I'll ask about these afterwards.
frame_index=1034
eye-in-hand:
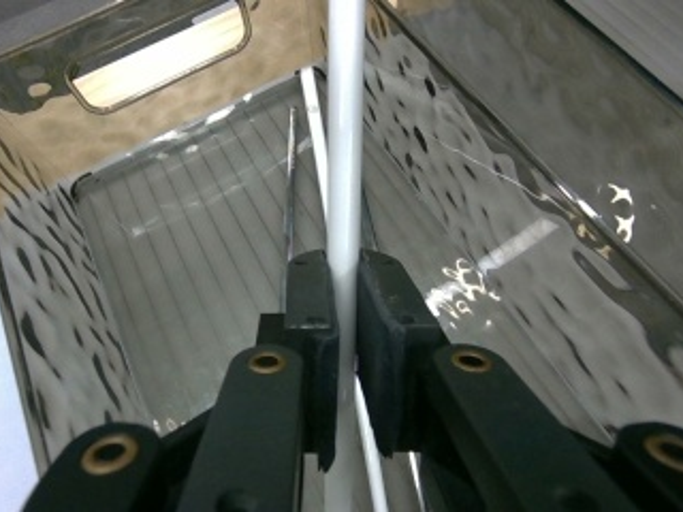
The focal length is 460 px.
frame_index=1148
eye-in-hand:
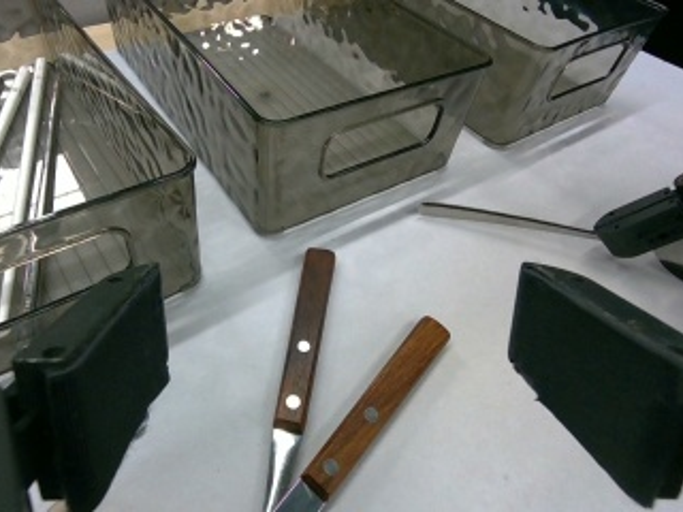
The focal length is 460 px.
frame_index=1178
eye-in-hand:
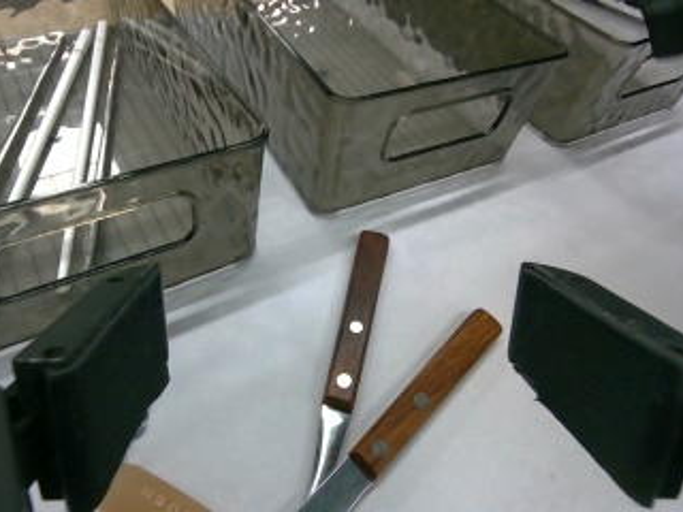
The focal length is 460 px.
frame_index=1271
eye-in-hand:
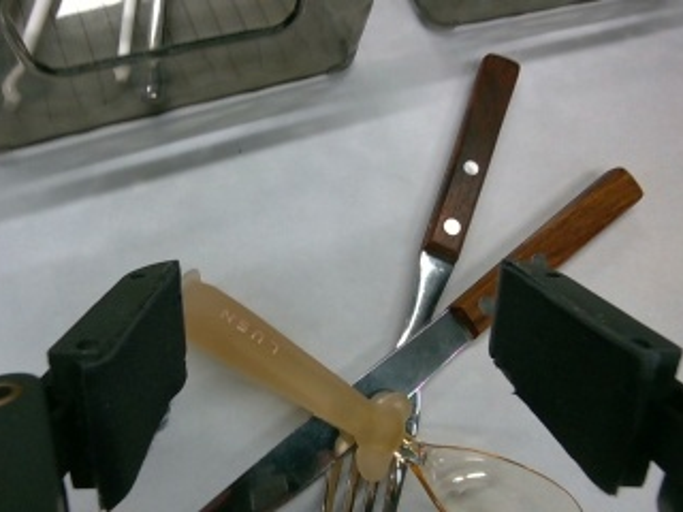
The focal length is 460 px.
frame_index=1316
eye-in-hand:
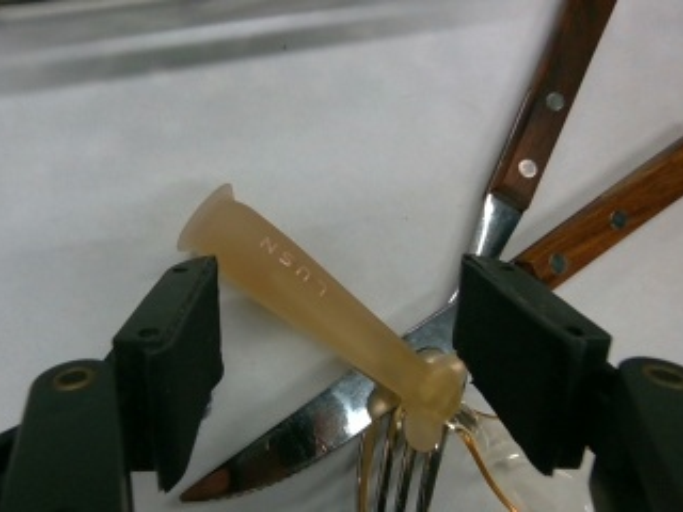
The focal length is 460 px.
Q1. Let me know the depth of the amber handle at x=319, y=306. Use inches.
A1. approx. 3.9 inches

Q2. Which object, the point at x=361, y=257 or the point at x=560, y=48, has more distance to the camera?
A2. the point at x=560, y=48

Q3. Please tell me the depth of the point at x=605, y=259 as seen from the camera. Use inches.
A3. approx. 6.2 inches

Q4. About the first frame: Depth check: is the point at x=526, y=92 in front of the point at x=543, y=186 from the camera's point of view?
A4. no

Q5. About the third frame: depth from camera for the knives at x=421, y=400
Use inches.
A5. approx. 7.6 inches

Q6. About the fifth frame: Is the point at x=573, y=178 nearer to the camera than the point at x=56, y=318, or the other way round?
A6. the point at x=56, y=318

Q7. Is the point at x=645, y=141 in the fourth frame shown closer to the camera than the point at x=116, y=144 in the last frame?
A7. no

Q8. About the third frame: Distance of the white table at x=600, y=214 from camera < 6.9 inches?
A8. no

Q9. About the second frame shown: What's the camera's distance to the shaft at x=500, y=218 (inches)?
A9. approx. 11.7 inches

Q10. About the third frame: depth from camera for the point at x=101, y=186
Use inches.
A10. approx. 5.9 inches

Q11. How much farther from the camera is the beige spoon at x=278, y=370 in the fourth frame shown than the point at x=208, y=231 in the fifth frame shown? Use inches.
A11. 1.4 inches

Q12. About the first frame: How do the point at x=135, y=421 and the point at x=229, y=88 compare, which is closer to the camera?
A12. the point at x=135, y=421

